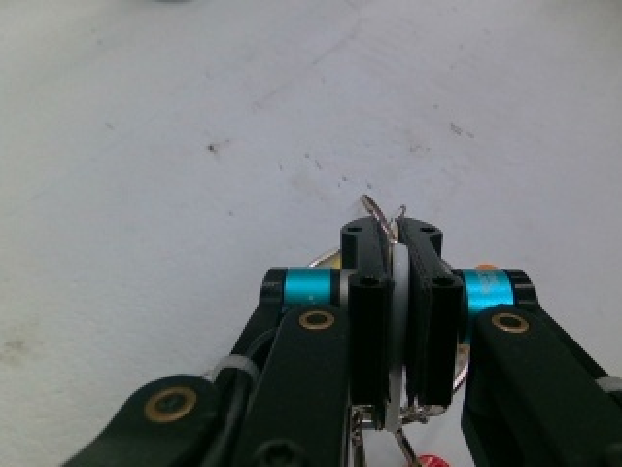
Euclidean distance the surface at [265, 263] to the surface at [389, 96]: 14 cm
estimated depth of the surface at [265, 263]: 20 cm
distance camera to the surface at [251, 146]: 24 cm
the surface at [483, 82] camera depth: 28 cm
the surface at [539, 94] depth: 28 cm
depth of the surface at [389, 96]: 27 cm
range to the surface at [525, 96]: 28 cm
